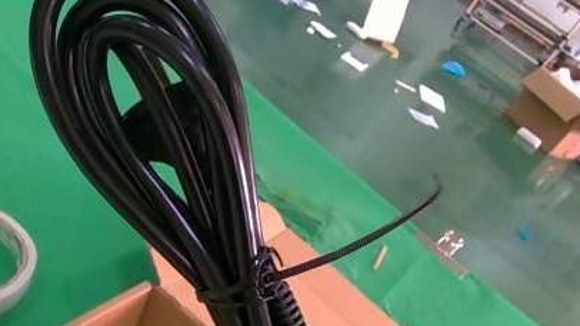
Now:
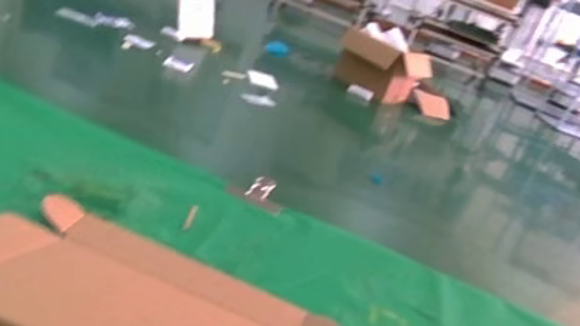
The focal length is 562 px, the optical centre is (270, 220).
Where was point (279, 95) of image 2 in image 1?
[443, 117]
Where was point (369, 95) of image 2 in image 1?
[537, 142]
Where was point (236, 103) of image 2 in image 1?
[396, 113]
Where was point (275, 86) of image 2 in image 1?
[443, 108]
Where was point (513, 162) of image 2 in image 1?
out of view
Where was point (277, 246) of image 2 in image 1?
[459, 315]
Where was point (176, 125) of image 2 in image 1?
[336, 121]
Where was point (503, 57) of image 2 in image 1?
out of view
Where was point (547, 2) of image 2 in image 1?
out of view
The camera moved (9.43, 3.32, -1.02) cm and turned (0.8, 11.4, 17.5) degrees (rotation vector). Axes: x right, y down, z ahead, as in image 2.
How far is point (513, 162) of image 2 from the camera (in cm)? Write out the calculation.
Match in image 1: out of view, so can't triangulate
Estimated depth ~ 447.5 cm
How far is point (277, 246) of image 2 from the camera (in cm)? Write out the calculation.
Match in image 1: (459, 315)
Lens distortion: small
Corrected for the turn = (459, 315) rotated by (-0.8, -11.4, -17.5) degrees = (362, 276)
Disparity in x = 362 - 277 = 85 px
Pixels from centre = 362 - 270 = 92 px
Depth = (focal length * move right - pixels from centre * move ahead) / disparity = (562 * 9.43 - 92 * (-1.02)) / 85 = (5299.66 - (-93.84)) / 85 = 5393.5 / 85 = 63.5 cm
